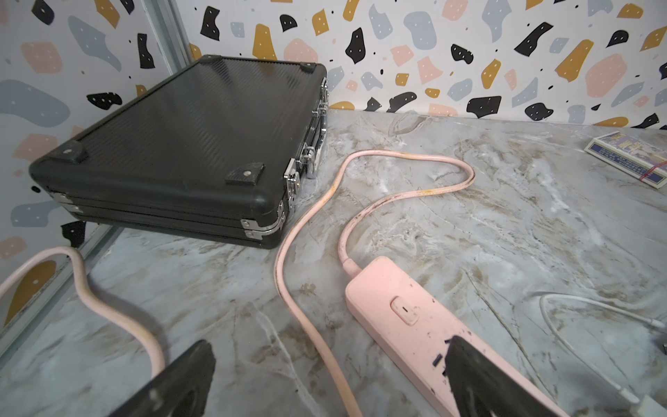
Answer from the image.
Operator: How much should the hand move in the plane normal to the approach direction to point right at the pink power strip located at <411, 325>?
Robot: right: 5.1 centimetres, down: 3.5 centimetres
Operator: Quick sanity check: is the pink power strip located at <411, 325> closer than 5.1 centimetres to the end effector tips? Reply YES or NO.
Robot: NO
